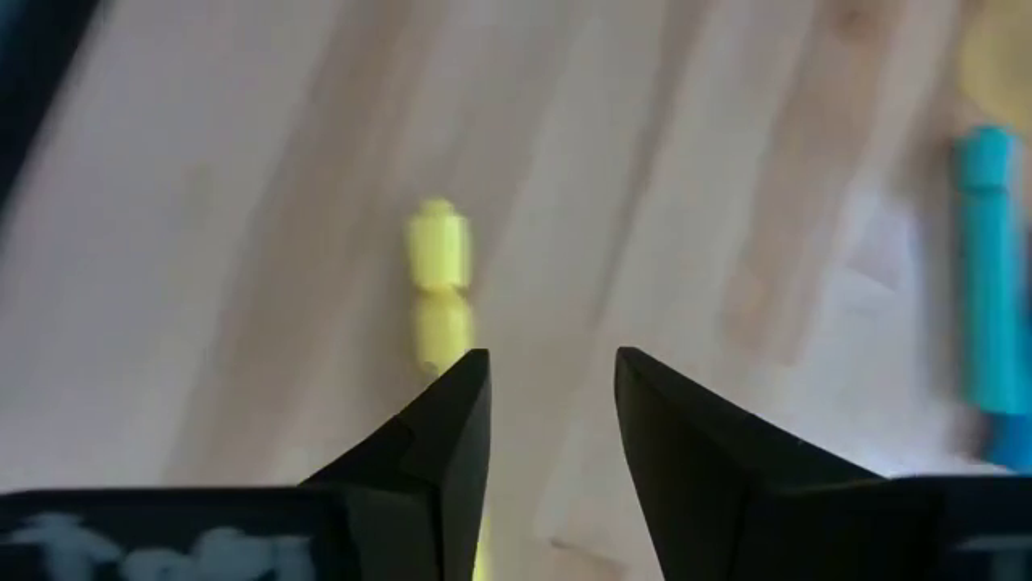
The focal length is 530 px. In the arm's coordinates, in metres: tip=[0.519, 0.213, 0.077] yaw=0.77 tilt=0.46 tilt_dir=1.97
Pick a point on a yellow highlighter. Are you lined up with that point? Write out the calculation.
Yellow highlighter: pixel (439, 226)
Where the gripper would land: (506, 357)
Gap right in the picture: about -0.025 m
Gap up in the picture: about 0.043 m
Picture right, in the arm's axes = (cos(yaw), sin(yaw)) = (cos(0.77), sin(0.77)) = (0.718, 0.696)
Picture up, in the arm's axes = (-sin(yaw), cos(yaw)) = (-0.696, 0.718)
Move = gap right * picture right + gap up * picture up = -0.025 * (0.718, 0.696) + 0.043 * (-0.696, 0.718) = (-0.048, 0.013) m
Goal = tip + move = (0.519, 0.213) + (-0.048, 0.013) = (0.471, 0.226) m
Distance to move = sqrt((-0.048)^2 + 0.013^2) = 0.050 m
Lined up (within 0.02 m)? 0.050 >= 0.02, so no
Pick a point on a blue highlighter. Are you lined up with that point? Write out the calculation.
Blue highlighter: pixel (990, 208)
Where the gripper would land: (506, 357)
Gap right in the picture: about 0.211 m
Gap up in the picture: about 0.061 m
Picture right, in the arm's axes = (cos(yaw), sin(yaw)) = (cos(0.77), sin(0.77)) = (0.718, 0.696)
Picture up, in the arm's axes = (-sin(yaw), cos(yaw)) = (-0.696, 0.718)
Move = gap right * picture right + gap up * picture up = 0.211 * (0.718, 0.696) + 0.061 * (-0.696, 0.718) = (0.109, 0.191) m
Goal = tip + move = (0.519, 0.213) + (0.109, 0.191) = (0.628, 0.404) m
Distance to move = sqrt(0.109^2 + 0.191^2) = 0.220 m
Lined up (within 0.02 m)? 0.220 >= 0.02, so no
